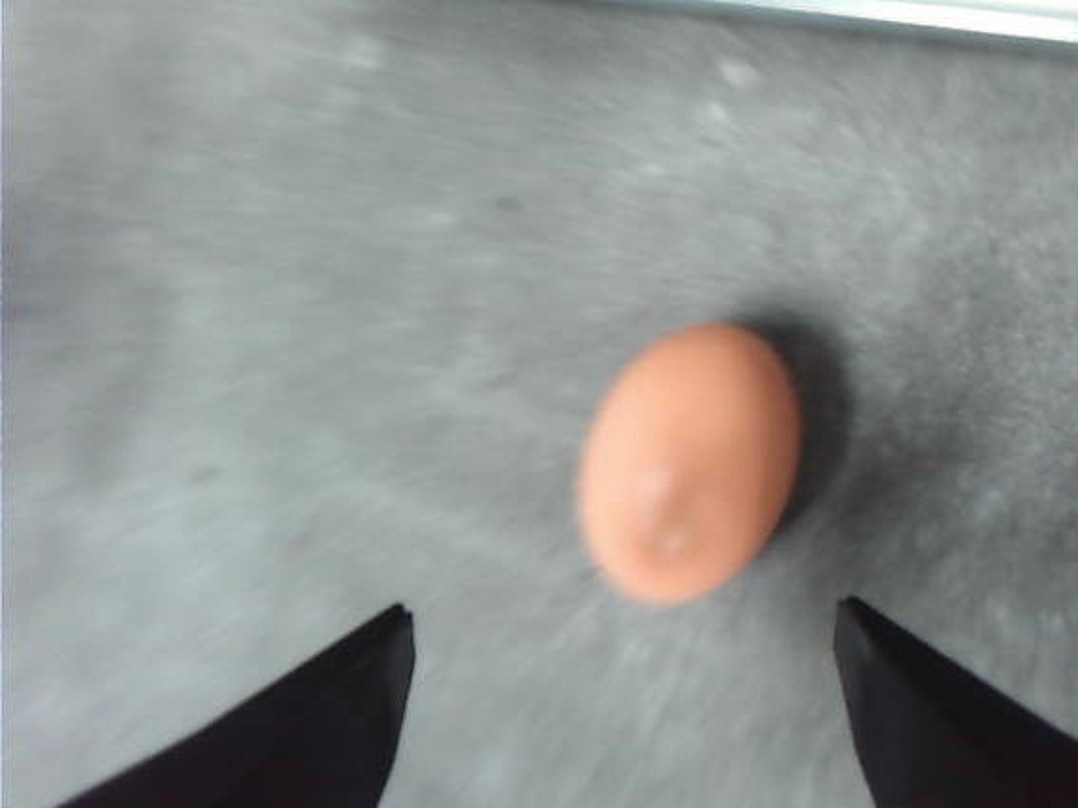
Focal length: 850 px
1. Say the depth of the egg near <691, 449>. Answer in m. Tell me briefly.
The distance between the lens and the egg near <691, 449> is 0.169m.
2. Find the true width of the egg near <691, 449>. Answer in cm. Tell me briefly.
The real-world width of the egg near <691, 449> is close to 4.4cm.
